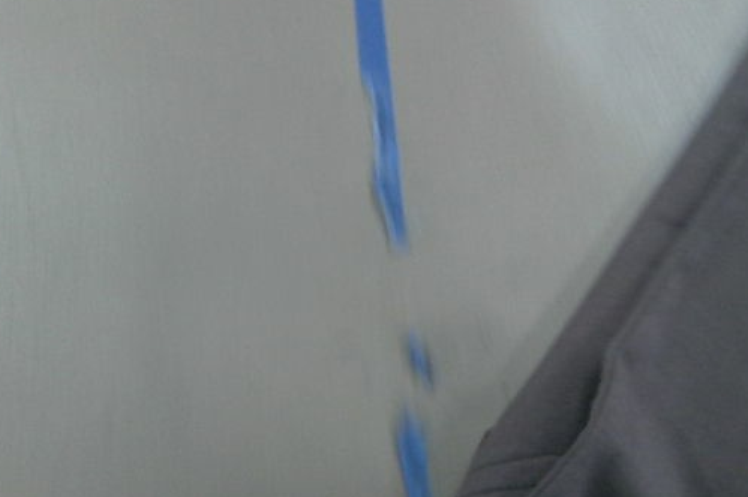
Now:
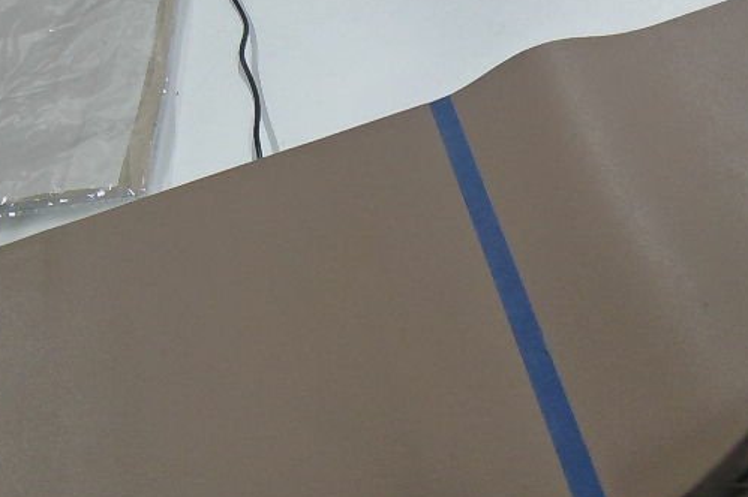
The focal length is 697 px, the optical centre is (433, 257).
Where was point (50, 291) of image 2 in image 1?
out of view
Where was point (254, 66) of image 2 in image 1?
out of view
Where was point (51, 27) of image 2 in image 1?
out of view
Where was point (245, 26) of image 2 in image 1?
out of view
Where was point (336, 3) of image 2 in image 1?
out of view
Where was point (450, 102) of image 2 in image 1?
out of view
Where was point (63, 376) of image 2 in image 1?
out of view
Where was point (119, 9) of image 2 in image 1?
out of view
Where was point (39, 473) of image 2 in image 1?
out of view
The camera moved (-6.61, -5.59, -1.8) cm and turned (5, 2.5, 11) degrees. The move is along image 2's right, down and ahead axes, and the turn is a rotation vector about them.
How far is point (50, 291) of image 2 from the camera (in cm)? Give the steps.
In image 1: out of view, so can't triangulate
Depth by eye ≈ 31.2 cm
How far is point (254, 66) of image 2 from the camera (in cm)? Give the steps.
In image 1: out of view, so can't triangulate
Depth by eye ≈ 50.5 cm
